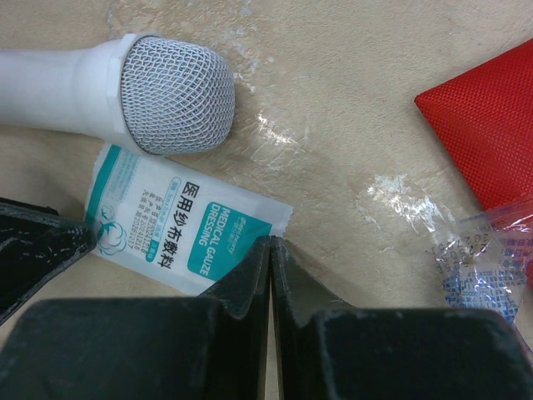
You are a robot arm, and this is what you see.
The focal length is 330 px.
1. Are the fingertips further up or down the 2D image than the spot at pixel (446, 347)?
Up
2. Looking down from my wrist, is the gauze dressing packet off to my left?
Yes
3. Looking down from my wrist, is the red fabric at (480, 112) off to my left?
No
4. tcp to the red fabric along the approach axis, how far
Roughly 21 millimeters
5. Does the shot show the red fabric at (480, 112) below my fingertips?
No
